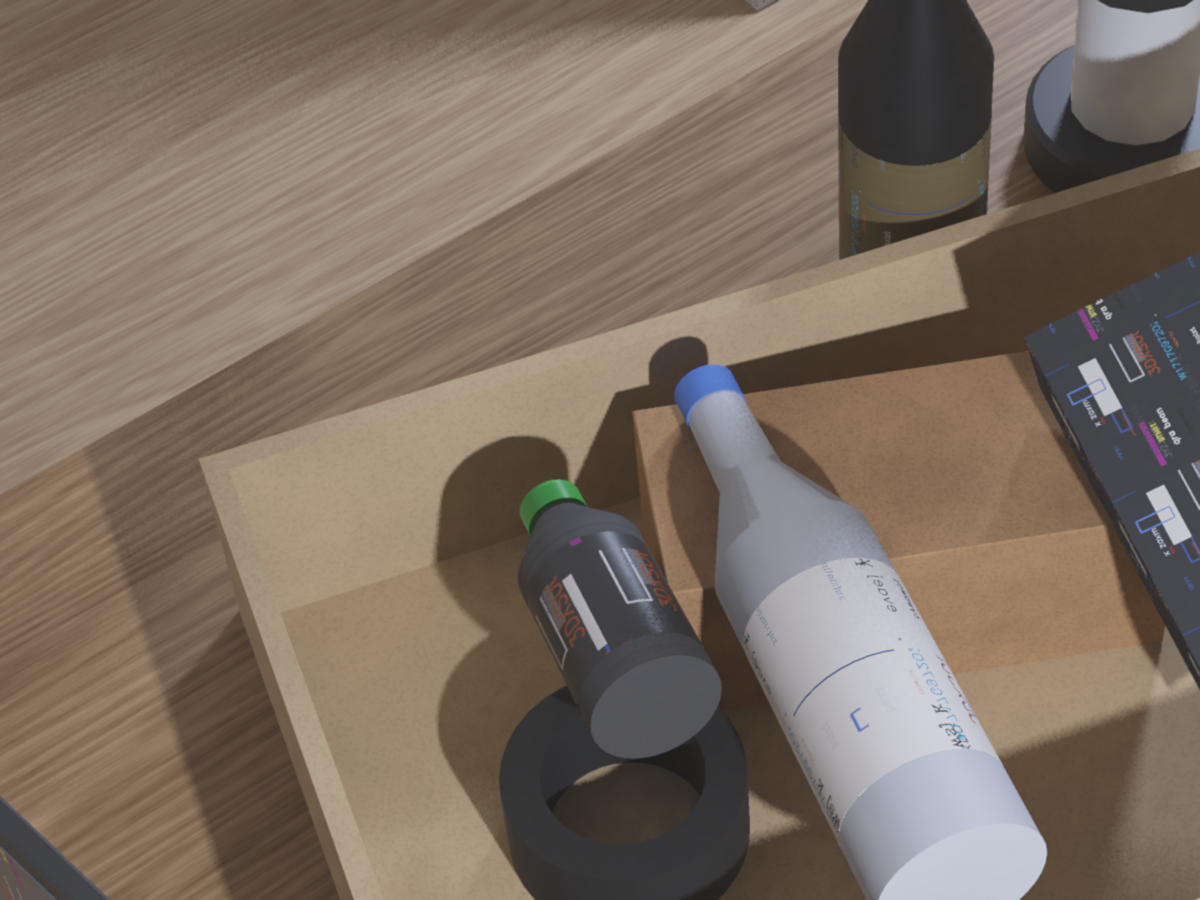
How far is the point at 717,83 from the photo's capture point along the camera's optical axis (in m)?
2.862

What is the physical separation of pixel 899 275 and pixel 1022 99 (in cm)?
27.2

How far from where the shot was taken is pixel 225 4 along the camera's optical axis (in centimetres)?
298.4

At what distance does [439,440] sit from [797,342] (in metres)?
0.186

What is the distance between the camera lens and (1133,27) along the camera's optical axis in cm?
154.5

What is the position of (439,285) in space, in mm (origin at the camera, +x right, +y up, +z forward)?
(-88, 90, 1624)

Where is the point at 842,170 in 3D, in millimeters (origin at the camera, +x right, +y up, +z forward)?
(122, 140, 1488)

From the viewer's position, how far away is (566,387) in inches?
56.40

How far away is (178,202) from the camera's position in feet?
9.209

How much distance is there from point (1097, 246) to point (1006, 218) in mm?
61

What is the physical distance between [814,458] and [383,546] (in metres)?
0.227

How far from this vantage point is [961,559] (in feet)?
4.467

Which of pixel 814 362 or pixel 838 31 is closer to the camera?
pixel 814 362

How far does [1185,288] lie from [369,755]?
0.444 meters

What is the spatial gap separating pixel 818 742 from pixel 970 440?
21.6 cm

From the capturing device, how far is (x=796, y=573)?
128.2cm

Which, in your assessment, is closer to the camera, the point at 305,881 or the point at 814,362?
the point at 305,881

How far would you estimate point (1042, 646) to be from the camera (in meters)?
1.424

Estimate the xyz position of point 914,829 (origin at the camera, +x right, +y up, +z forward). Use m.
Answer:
(0.127, -0.153, 1.192)

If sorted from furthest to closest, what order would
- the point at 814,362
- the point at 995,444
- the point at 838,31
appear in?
the point at 838,31
the point at 814,362
the point at 995,444

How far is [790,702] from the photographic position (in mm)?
1262

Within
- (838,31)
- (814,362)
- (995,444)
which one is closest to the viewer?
(995,444)
